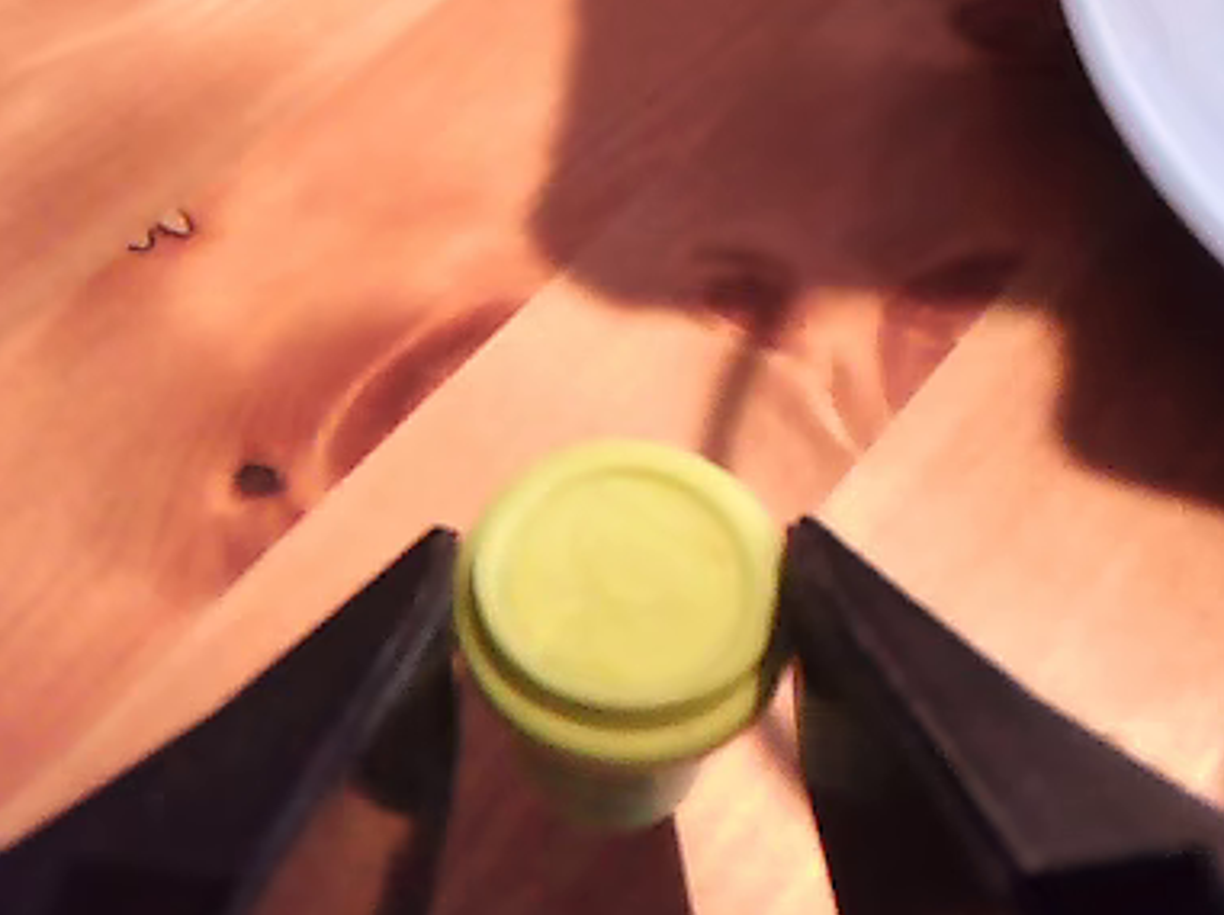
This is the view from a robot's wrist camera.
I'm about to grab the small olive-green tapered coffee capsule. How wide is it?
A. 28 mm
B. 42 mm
A
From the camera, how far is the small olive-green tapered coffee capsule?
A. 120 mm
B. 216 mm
A
